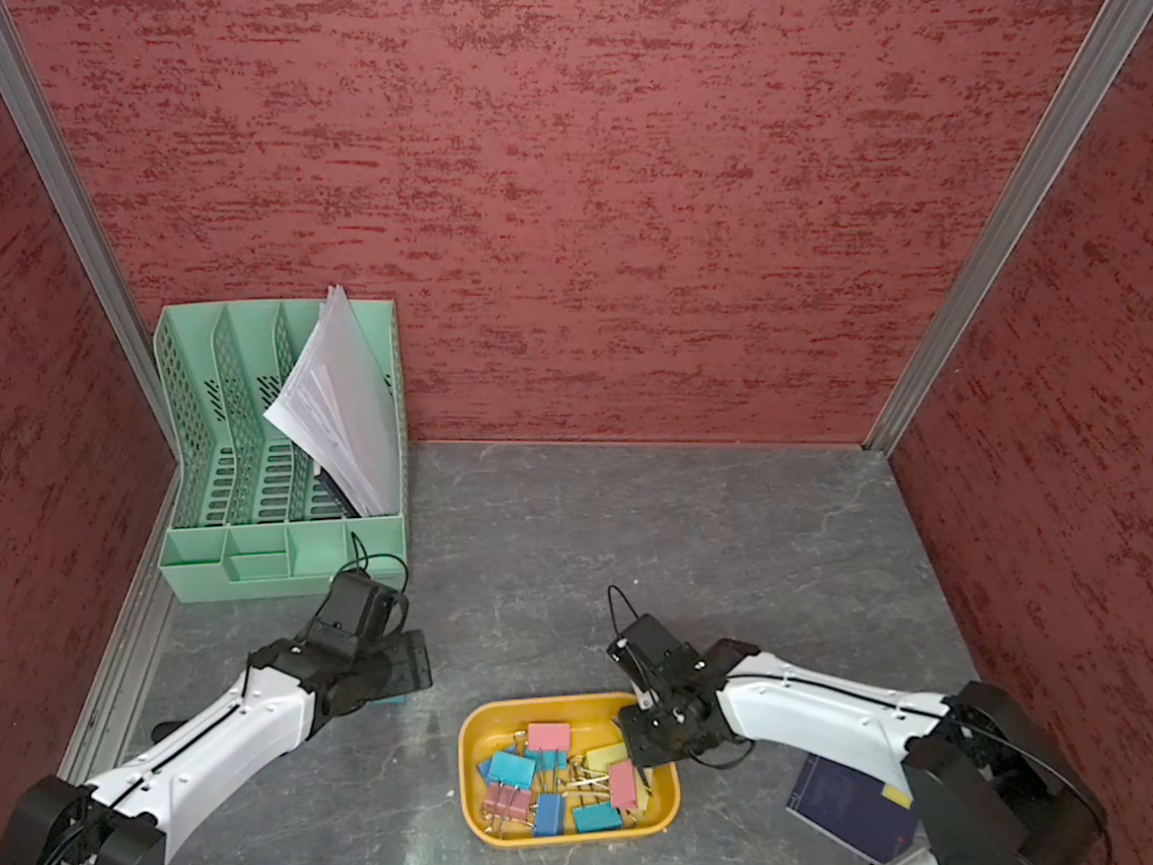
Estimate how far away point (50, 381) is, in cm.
90.3
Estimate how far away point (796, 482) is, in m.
1.189
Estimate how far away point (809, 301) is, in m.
1.052
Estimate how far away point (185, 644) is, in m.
0.992
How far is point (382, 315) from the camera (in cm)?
105.1
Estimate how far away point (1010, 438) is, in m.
0.959
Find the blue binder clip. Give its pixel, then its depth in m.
(549, 808), 0.835 m
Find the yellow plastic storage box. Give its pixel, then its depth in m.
(533, 768), 0.838 m
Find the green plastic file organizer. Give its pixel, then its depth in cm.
(287, 419), 90.1 cm
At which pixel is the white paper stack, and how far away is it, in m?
(339, 404), 0.958 m
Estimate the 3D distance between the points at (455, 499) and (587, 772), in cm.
47.4
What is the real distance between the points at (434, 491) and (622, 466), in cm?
31.7
